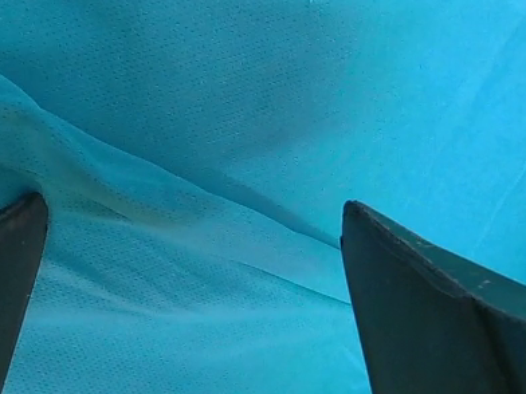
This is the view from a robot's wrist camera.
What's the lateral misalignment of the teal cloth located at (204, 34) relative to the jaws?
Right by 0.4 cm

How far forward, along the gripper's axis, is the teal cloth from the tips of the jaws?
Approximately 3.8 cm

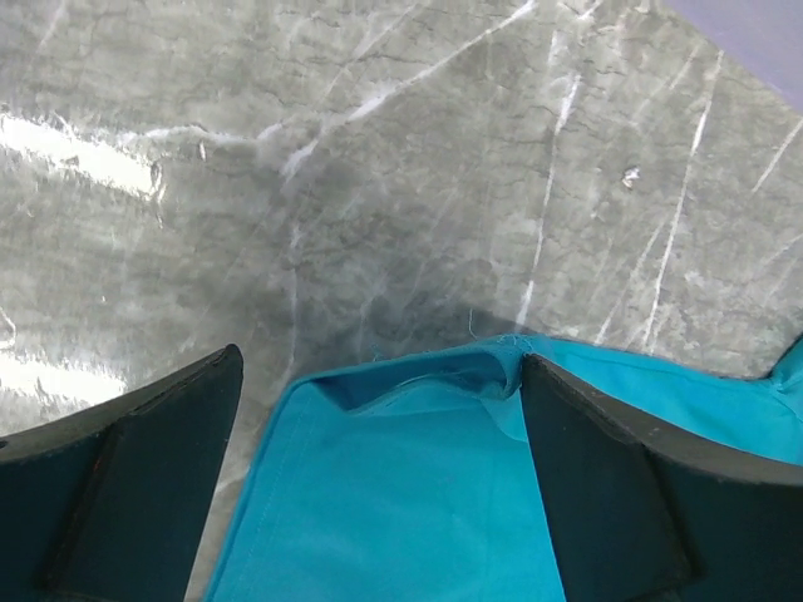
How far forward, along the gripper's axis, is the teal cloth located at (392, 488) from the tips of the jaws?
Approximately 1.0 cm

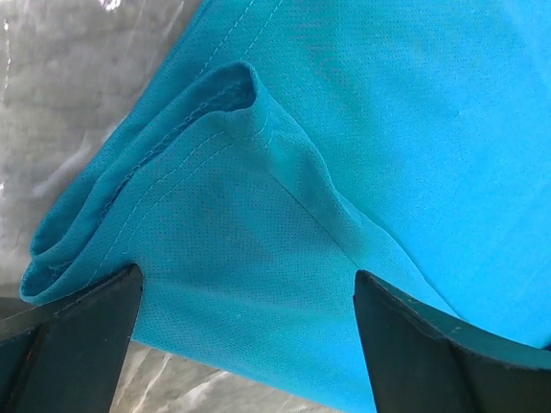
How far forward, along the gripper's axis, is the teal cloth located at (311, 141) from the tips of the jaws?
Approximately 4.8 cm

